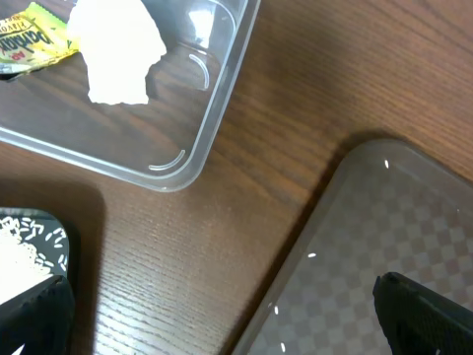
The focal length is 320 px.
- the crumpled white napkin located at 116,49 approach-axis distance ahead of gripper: 17.6 centimeters
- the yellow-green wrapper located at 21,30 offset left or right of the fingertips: Left by 14.5 centimeters
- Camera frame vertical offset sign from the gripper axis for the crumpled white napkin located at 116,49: Up
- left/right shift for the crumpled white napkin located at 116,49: Left by 7.8 centimeters
